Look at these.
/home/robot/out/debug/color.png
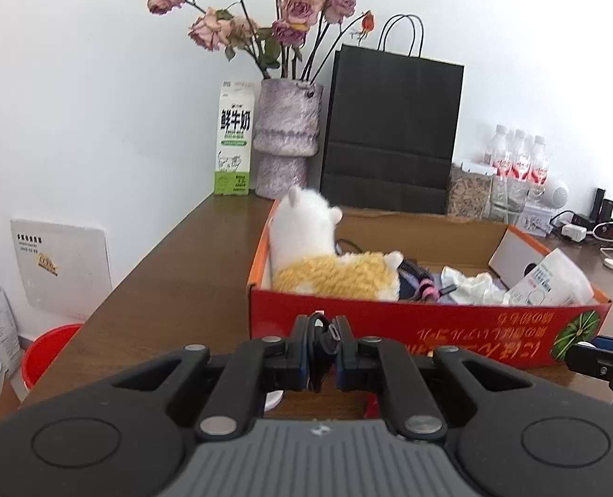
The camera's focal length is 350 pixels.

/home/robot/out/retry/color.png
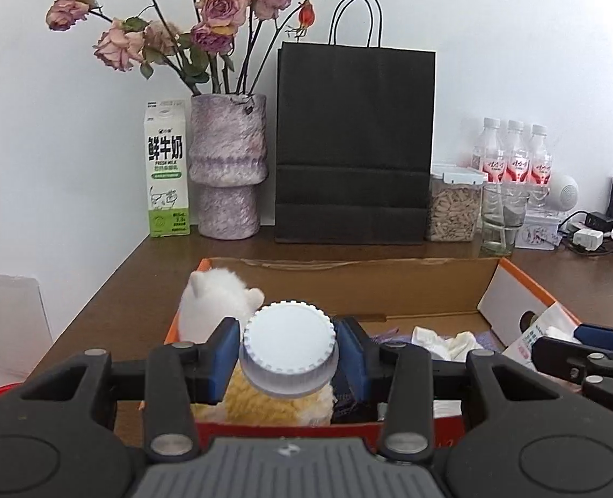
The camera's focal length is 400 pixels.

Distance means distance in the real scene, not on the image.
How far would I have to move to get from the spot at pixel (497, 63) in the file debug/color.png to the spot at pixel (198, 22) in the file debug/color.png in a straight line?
around 671 millimeters
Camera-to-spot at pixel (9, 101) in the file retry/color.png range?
around 654 millimeters
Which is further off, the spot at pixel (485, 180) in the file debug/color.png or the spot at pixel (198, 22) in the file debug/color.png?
the spot at pixel (485, 180) in the file debug/color.png
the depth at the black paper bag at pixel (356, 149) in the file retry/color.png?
around 626 millimeters
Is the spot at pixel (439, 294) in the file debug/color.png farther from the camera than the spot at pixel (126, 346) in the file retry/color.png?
no
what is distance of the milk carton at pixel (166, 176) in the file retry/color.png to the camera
around 639 millimeters
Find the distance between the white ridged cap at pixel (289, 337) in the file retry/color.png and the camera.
around 143 millimeters
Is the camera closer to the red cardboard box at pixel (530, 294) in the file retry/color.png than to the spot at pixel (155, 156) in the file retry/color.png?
yes
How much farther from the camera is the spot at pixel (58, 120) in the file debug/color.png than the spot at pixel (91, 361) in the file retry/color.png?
653 millimeters
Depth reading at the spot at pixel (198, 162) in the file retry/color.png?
around 624 millimeters
